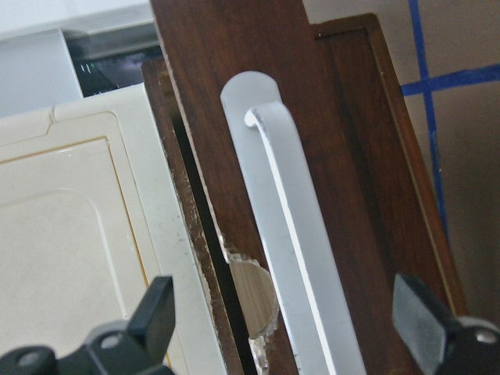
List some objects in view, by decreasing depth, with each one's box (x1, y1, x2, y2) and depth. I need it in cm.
brown wooden cabinet door: [152, 0, 465, 375]; 30.8 cm
blue tape: [409, 0, 448, 237]; 28.7 cm
white cabinet door: [0, 85, 225, 374]; 28.0 cm
blue tape: [401, 64, 500, 96]; 26.9 cm
white door handle: [221, 72, 366, 375]; 15.1 cm

